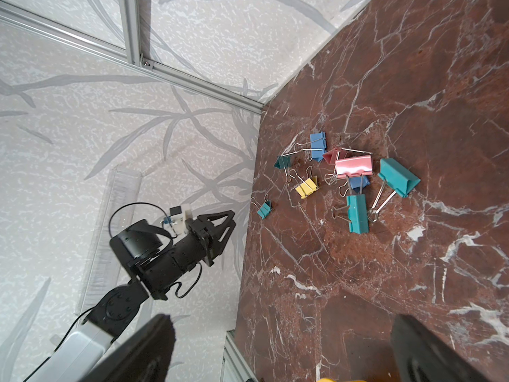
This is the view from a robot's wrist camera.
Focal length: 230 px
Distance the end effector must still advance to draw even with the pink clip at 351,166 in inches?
10.1
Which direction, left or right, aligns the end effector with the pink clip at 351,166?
right
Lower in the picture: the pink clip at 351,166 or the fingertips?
the fingertips
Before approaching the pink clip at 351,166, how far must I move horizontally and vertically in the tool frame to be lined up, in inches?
right: 4.0 / down: 1.3
